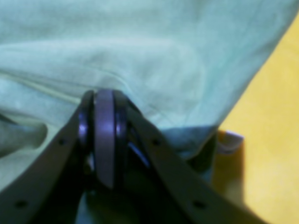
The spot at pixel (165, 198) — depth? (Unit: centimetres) about 6.7 cm
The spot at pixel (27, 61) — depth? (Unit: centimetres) about 11.4 cm
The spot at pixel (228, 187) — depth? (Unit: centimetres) about 12.6 cm
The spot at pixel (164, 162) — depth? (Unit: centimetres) about 7.6 cm
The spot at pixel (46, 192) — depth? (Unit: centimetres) about 5.7 cm
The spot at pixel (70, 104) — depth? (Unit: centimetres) about 11.7 cm
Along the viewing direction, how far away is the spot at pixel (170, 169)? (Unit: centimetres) about 7.3 cm
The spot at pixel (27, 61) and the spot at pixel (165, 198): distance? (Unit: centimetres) about 9.5 cm
